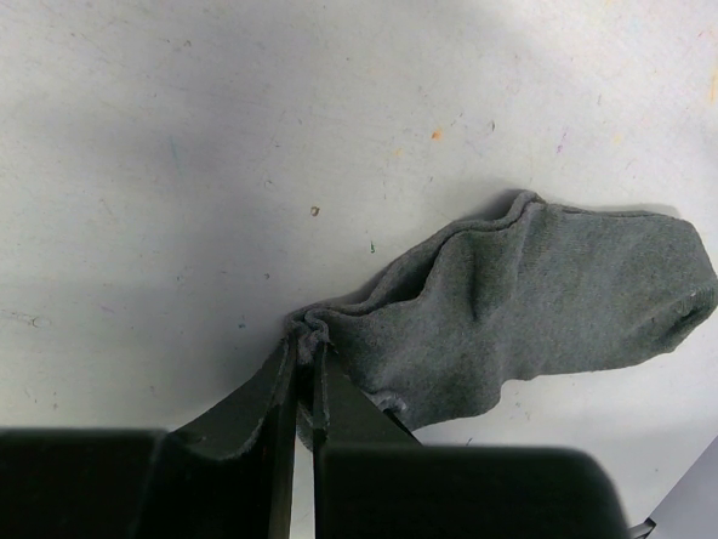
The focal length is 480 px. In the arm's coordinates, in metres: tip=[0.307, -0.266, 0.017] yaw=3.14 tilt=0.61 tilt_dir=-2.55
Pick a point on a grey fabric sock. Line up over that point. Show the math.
Grey fabric sock: pixel (550, 288)
Going straight down, the gripper lands at: (297, 337)
Gap right in the image ≈ 0.114 m
Gap up in the image ≈ -0.010 m, ignoring height (the point only appears above the landing spot because of the viewpoint)
Image right, in the arm's axes = (cos(yaw), sin(yaw)) = (cos(3.14), sin(3.14)) = (-1.000, 0.002)
Image up, in the arm's axes = (-sin(yaw), cos(yaw)) = (-0.002, -1.000)
Move = gap right × image right + gap up × image up = 0.114 × (-1.000, 0.002) + (-0.010) × (-0.002, -1.000) = (-0.114, 0.010) m
Target = tip + move = (0.307, -0.266) + (-0.114, 0.010) = (0.193, -0.256) m
Distance to move = √((-0.114)² + 0.010²) = 0.114 m
Lined up to begin with (within 0.02 m)? 0.114 ≥ 0.02, so no
